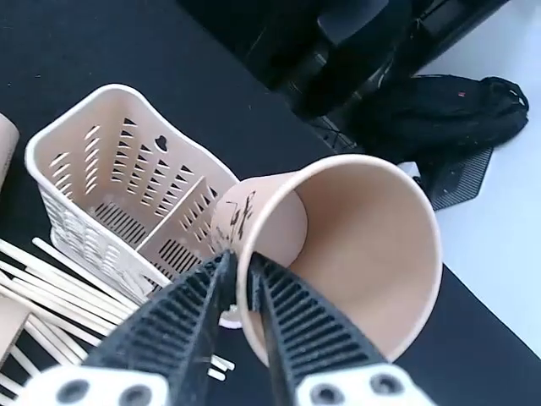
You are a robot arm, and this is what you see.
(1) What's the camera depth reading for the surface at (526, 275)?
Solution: 0.612 meters.
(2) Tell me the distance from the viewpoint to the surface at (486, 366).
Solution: 0.466 meters.
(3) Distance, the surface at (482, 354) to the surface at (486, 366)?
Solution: 0.014 meters.
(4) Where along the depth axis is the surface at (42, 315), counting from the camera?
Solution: 0.303 meters.
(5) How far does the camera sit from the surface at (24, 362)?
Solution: 0.290 meters.
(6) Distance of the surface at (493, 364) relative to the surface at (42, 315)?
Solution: 0.497 meters.
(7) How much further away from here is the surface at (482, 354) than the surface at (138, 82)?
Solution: 0.070 meters.
